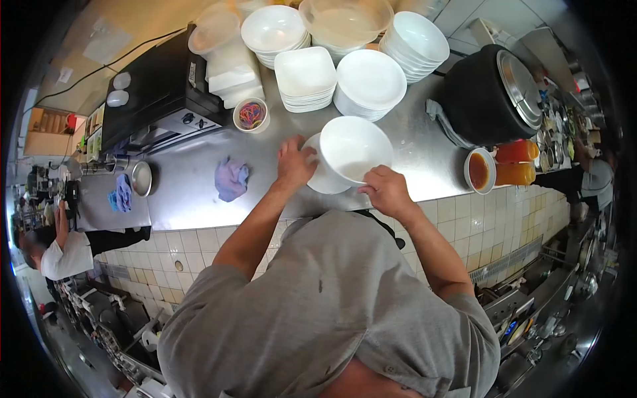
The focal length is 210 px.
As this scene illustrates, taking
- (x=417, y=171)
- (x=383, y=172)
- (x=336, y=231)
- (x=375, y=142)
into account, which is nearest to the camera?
(x=336, y=231)

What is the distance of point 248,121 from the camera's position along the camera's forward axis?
0.56 metres

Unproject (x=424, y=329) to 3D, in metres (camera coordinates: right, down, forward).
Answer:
(0.120, 0.151, 0.176)

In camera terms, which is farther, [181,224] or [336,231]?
[181,224]

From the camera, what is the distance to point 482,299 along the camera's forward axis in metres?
1.73

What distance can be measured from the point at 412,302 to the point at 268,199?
0.40 meters

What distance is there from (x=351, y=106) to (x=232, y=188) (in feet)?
1.47

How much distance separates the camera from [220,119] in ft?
1.94

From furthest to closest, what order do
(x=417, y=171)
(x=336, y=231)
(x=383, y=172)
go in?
1. (x=417, y=171)
2. (x=383, y=172)
3. (x=336, y=231)

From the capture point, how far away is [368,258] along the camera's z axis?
0.29 m

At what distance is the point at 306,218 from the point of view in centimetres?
68.5

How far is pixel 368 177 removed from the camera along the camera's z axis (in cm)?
42.7

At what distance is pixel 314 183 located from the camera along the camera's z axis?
0.62 m

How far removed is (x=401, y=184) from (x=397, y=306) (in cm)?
28.1

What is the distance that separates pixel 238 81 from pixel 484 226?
8.382 ft

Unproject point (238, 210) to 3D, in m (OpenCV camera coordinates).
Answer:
(-0.285, 0.042, 0.672)

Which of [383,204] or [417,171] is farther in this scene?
[417,171]

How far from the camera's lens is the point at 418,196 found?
0.64 m

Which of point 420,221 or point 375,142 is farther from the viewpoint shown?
point 375,142

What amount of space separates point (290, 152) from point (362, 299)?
43.7cm

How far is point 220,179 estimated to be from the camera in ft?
2.00

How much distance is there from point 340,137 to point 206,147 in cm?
49.6

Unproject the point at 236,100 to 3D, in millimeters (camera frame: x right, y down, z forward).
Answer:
(-283, -328, 590)
